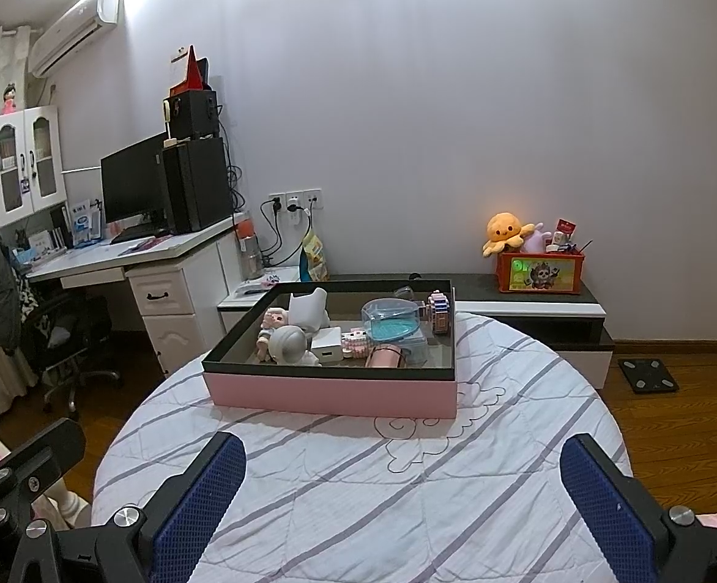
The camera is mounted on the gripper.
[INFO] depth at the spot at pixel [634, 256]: 1.37 metres
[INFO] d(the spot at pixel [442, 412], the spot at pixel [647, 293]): 1.65 metres
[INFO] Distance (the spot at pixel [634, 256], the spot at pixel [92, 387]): 2.93 metres
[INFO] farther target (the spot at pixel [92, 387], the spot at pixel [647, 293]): the spot at pixel [92, 387]
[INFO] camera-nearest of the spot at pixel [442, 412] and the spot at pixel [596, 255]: the spot at pixel [442, 412]
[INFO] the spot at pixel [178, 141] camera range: 1.31 metres
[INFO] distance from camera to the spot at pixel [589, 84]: 1.16 metres
